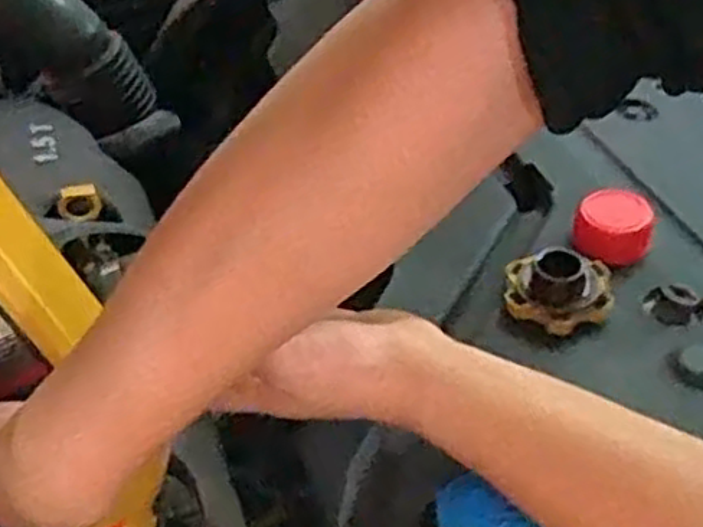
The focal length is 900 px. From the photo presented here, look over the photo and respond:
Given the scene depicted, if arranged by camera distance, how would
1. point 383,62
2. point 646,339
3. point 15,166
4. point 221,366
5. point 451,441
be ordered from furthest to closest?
point 15,166, point 646,339, point 451,441, point 221,366, point 383,62

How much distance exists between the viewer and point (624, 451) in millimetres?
372

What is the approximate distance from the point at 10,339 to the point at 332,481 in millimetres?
228

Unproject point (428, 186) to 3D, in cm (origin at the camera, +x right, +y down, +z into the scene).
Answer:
(2.7, -2.7, 31.2)

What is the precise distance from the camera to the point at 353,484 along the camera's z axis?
1.503 feet

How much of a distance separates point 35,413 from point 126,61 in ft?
1.958

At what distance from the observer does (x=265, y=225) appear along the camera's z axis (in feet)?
1.029

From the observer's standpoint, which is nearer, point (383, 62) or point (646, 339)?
point (383, 62)

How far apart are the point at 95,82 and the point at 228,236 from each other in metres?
0.619

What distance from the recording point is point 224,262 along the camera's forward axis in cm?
32.2

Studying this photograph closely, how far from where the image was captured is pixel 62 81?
871mm

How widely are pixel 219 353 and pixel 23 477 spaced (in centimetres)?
10.9

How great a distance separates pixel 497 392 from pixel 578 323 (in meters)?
0.125

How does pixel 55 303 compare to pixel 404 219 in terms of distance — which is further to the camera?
pixel 55 303

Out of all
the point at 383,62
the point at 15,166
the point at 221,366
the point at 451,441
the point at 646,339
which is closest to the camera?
the point at 383,62

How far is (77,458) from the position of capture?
35.5 cm

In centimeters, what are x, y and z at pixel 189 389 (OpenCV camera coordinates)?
(-6.3, 4.9, 34.6)

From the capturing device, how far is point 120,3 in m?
1.015

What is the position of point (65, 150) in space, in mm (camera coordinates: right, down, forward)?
(-260, -103, 808)

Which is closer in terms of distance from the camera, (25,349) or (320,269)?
(320,269)

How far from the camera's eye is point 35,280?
0.423 metres

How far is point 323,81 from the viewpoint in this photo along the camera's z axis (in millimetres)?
309

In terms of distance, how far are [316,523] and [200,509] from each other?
0.235ft
